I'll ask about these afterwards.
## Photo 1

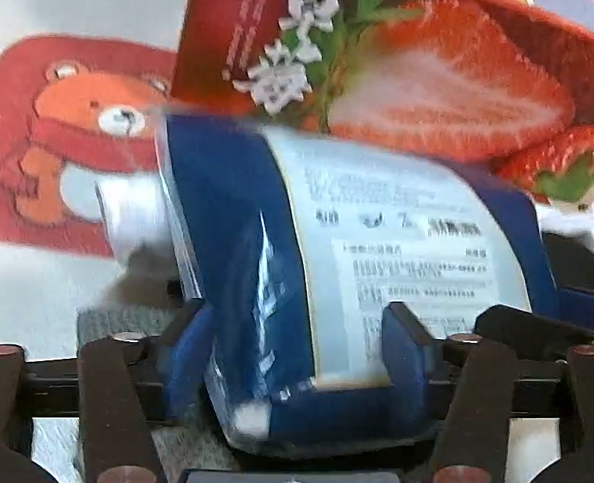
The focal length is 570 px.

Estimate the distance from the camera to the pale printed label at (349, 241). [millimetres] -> 185 millimetres
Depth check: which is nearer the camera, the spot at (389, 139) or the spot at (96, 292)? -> The spot at (96, 292)
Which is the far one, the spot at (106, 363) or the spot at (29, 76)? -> The spot at (29, 76)
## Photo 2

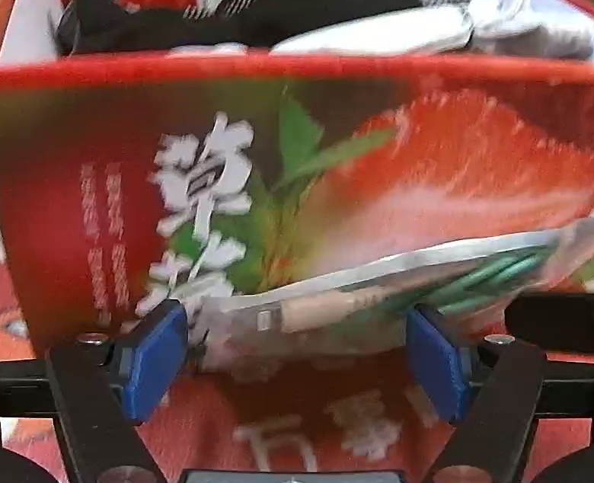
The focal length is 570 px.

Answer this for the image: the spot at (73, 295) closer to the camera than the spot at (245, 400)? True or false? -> True
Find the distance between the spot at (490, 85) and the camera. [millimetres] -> 169 millimetres
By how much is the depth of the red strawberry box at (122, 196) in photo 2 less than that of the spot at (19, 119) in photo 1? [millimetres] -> 135 millimetres
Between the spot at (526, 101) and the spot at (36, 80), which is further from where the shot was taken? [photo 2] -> The spot at (526, 101)
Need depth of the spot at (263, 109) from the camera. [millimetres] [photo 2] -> 148 millimetres
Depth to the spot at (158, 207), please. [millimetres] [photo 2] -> 158 millimetres
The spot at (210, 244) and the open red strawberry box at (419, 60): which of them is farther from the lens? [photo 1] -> The open red strawberry box at (419, 60)
